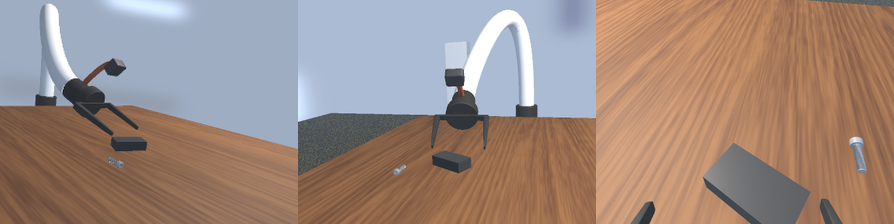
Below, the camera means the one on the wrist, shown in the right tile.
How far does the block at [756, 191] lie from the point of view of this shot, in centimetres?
14.7 cm, roughly.
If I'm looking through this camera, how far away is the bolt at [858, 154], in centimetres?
Looks like 18.2 cm.
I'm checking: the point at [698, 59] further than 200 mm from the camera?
yes
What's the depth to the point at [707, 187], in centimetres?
Roughly 16.8 cm from the viewpoint.
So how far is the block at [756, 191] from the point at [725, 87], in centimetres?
They're about 15.2 cm apart.
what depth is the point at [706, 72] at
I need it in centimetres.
Roughly 28.5 cm.
